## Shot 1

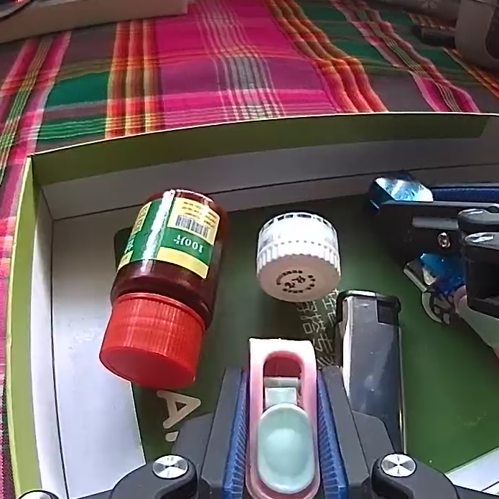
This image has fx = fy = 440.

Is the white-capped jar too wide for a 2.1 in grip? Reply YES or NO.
NO
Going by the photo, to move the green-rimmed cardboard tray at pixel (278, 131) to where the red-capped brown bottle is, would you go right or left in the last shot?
left
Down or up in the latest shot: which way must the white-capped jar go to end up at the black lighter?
down
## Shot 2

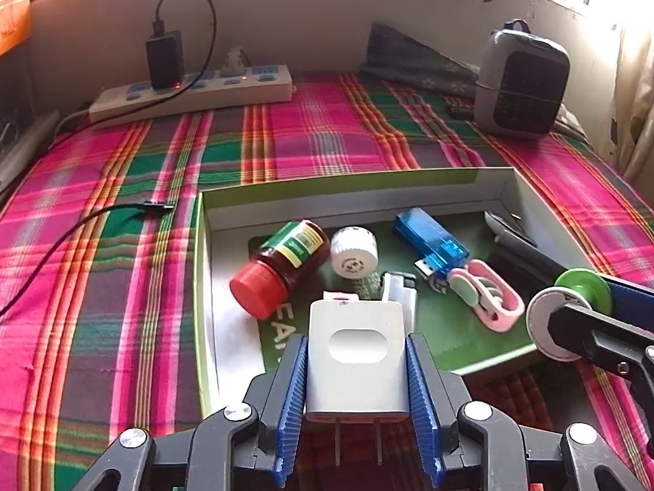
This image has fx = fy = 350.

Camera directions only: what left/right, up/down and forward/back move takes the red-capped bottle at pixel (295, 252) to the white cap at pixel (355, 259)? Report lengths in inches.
1.3 in to the right, 0.2 in down, 0.6 in forward
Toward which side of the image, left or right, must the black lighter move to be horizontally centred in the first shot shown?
left
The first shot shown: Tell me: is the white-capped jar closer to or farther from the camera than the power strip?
closer
